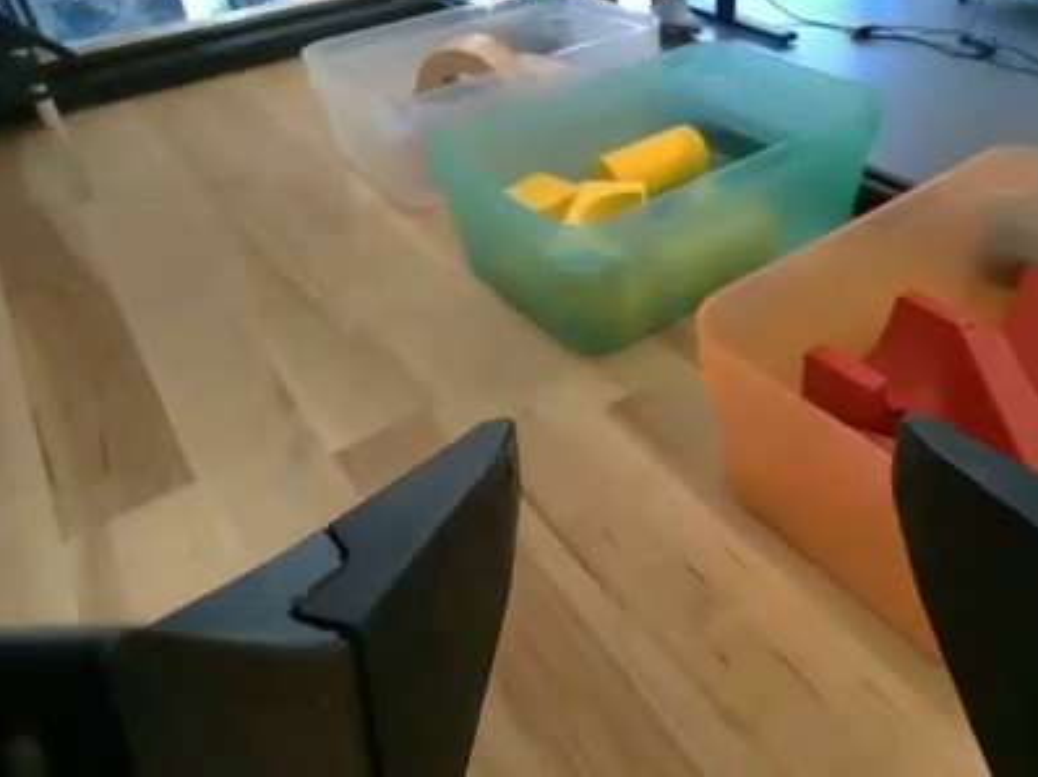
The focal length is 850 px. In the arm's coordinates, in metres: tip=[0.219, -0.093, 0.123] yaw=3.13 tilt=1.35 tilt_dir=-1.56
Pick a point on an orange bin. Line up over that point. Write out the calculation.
Orange bin: at (830, 465)
Going straight down, the gripper lands: below the picture
Gap right in the picture ≈ 0.036 m
Gap up in the picture ≈ 0.085 m
Picture right, in the arm's axes = (cos(yaw), sin(yaw)) = (cos(3.13), sin(3.13)) = (-1.000, 0.012)
Picture up, in the arm's axes = (-sin(yaw), cos(yaw)) = (-0.012, -1.000)
Move = gap right × picture right + gap up × picture up = 0.036 × (-1.000, 0.012) + 0.085 × (-0.012, -1.000) = (-0.037, -0.085) m
Goal = tip + move = (0.219, -0.093) + (-0.037, -0.085) = (0.182, -0.178) m
Length of the move = √((-0.037)² + (-0.085)²) = 0.093 m
Lined up to begin with (within 0.02 m)? 0.093 ≥ 0.02, so no
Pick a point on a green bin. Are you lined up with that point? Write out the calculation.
Green bin: at (622, 282)
Going straight down, the gripper lands: below the picture
Gap right in the picture ≈ -0.023 m
Gap up in the picture ≈ 0.203 m
Picture right, in the arm's axes = (cos(yaw), sin(yaw)) = (cos(3.13), sin(3.13)) = (-1.000, 0.012)
Picture up, in the arm's axes = (-sin(yaw), cos(yaw)) = (-0.012, -1.000)
Move = gap right × picture right + gap up × picture up = -0.023 × (-1.000, 0.012) + 0.203 × (-0.012, -1.000) = (0.021, -0.203) m
Goal = tip + move = (0.219, -0.093) + (0.021, -0.203) = (0.240, -0.296) m
Length of the move = √(0.021² + (-0.203)²) = 0.204 m
Lined up (within 0.02 m)? 0.204 ≥ 0.02, so no
